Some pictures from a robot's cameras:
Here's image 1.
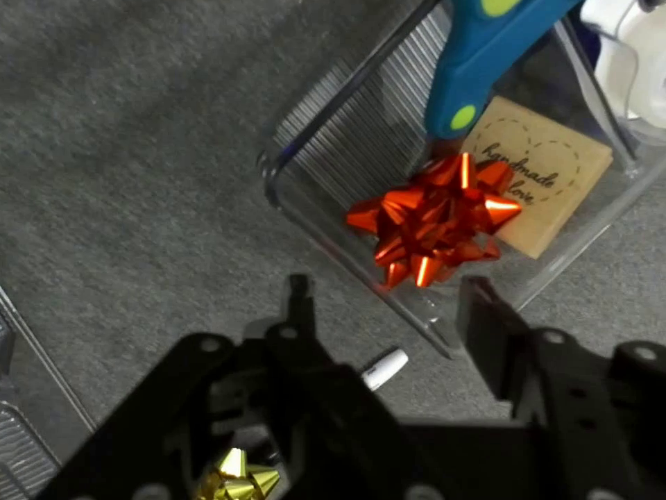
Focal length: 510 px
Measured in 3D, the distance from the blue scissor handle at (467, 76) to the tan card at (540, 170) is 69 mm.
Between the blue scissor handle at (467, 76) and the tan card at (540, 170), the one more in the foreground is the blue scissor handle.
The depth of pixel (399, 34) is 150 mm.
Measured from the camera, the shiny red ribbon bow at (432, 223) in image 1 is 195 mm away.
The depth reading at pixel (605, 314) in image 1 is 345 mm.
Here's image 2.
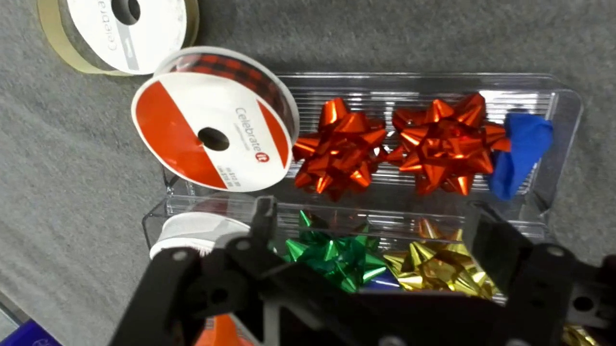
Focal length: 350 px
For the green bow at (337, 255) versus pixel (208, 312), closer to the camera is pixel (208, 312).
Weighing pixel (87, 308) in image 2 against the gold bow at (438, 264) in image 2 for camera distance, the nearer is the gold bow at (438, 264) in image 2.
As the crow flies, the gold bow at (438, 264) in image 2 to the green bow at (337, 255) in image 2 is 59 mm.
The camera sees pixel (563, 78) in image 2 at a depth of 209 mm.
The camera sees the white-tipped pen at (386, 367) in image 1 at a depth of 290 mm.
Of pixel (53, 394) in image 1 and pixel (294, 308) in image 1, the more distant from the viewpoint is pixel (53, 394) in image 1.
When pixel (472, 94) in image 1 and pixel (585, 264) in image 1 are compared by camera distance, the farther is pixel (585, 264) in image 1.
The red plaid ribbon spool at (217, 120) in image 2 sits 201 mm from the camera.
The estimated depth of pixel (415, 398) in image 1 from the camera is 316 mm.
